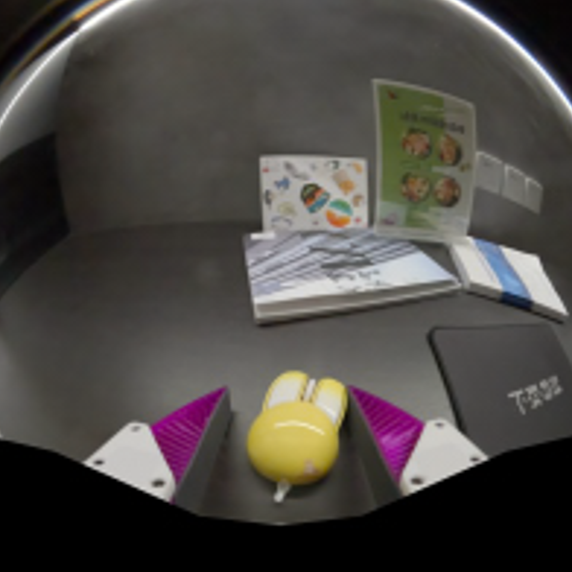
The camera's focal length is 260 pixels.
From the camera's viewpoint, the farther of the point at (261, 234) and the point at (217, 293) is the point at (261, 234).
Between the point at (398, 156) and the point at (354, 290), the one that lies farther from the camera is the point at (398, 156).
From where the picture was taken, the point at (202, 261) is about 0.404 m away.
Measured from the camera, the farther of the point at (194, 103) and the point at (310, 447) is the point at (194, 103).
